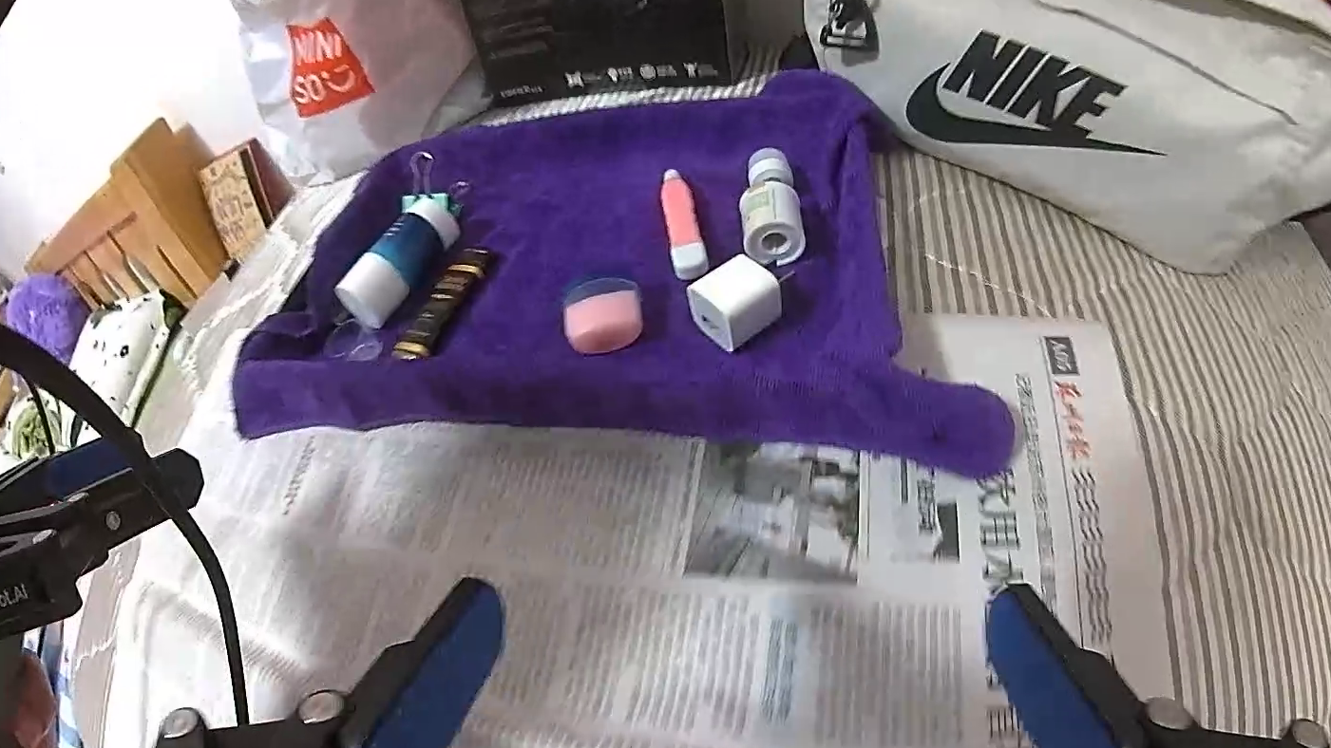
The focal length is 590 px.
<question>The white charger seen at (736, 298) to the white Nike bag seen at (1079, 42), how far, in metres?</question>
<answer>0.221 m.</answer>
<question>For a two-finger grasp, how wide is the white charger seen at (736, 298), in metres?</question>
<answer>0.039 m.</answer>
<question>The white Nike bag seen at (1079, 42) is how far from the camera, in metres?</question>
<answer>0.211 m.</answer>
